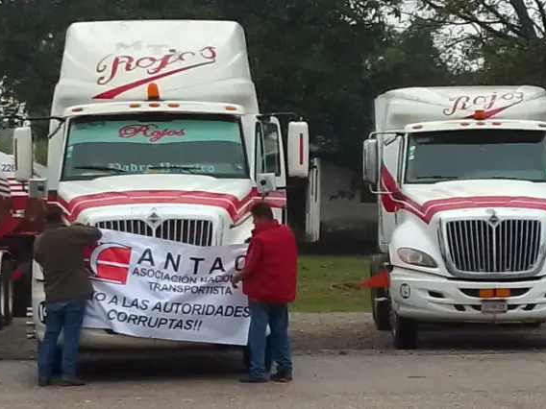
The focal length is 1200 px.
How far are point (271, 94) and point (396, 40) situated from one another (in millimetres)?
8650

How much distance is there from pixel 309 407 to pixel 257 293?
1.62m

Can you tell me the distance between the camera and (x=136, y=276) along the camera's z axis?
11826 mm

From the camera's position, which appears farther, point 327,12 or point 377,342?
point 327,12

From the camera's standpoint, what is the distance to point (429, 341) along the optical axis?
16429 millimetres

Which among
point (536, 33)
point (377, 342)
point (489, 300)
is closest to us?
point (489, 300)

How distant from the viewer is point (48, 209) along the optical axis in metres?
11.7

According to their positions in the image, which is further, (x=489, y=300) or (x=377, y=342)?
(x=377, y=342)

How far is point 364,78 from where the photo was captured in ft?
130

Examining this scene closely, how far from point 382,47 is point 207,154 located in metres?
26.9

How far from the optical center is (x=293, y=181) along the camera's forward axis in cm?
1452

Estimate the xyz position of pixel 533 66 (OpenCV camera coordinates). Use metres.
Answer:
(7.25, -3.83, 33.44)

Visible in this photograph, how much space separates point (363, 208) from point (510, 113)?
1159 inches

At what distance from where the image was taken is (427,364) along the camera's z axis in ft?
42.6

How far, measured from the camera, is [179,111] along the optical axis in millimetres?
13215

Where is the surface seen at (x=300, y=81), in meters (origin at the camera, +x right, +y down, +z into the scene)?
(0.84, -3.77, 36.78)

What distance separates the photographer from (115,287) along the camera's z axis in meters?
11.8

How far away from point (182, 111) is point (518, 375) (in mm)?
4564

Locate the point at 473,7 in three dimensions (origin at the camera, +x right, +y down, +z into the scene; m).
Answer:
(5.90, -5.81, 35.41)

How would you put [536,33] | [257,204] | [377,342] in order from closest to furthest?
[257,204] < [377,342] < [536,33]

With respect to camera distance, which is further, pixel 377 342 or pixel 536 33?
pixel 536 33

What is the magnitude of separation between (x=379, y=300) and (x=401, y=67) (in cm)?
2502

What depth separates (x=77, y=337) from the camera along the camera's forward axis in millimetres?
11547
